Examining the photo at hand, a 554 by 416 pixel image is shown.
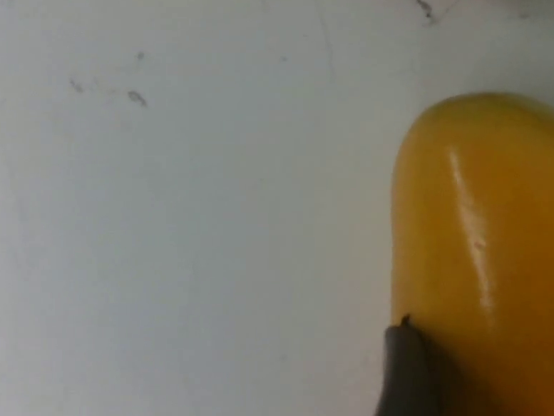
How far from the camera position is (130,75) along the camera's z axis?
154mm

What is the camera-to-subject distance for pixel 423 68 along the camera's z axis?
0.514 feet

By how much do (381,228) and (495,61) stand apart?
0.163 feet

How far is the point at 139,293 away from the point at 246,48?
6.5 centimetres

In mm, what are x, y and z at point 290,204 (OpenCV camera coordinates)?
(3, -1, 159)

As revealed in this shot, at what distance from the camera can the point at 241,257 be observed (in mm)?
160

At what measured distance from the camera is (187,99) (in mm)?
155

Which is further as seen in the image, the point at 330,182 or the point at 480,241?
the point at 330,182

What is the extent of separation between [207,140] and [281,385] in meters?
0.07

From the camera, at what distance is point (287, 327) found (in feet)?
0.54

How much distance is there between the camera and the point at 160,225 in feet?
0.52

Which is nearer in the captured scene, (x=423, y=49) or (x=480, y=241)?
(x=480, y=241)

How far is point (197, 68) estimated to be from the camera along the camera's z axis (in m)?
0.15

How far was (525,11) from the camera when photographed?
0.16 metres

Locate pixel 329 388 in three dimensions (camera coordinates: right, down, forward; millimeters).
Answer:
(13, 47, 165)

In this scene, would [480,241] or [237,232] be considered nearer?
[480,241]

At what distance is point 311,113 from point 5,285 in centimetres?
8.4

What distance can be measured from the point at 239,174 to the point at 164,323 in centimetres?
4.1

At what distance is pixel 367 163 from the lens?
0.521 ft

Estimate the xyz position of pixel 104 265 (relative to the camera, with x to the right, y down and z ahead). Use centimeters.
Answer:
(-4.2, 1.4, 15.9)

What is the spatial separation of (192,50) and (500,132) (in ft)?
0.24
